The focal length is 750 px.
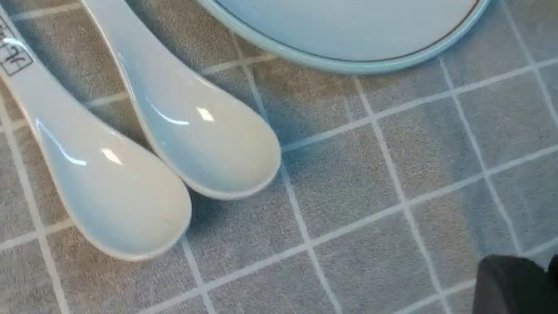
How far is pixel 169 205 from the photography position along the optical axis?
277mm

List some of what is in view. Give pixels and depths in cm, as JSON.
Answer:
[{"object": "plain spoon", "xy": [161, 80], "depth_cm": 29.1}]

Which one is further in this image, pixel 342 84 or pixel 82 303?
pixel 342 84

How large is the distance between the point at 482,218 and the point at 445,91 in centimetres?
5.9

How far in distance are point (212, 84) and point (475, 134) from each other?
0.13 meters

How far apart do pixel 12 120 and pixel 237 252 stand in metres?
0.10

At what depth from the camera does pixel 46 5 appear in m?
0.28

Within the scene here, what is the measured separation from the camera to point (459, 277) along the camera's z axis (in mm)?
326

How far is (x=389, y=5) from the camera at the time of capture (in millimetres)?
333

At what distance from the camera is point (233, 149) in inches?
11.69

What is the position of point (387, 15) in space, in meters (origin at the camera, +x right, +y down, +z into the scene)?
(0.048, -0.063, 0.331)

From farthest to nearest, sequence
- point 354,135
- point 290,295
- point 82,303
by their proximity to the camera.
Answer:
1. point 354,135
2. point 290,295
3. point 82,303

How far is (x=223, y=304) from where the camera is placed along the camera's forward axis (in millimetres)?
284

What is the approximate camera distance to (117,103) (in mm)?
285

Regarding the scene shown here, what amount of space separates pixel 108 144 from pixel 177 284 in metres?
0.06

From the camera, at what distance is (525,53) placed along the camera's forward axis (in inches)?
14.55

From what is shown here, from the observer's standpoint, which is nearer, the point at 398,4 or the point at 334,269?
the point at 334,269

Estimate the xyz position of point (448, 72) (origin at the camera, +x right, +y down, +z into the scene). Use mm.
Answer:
(78, -39, 349)
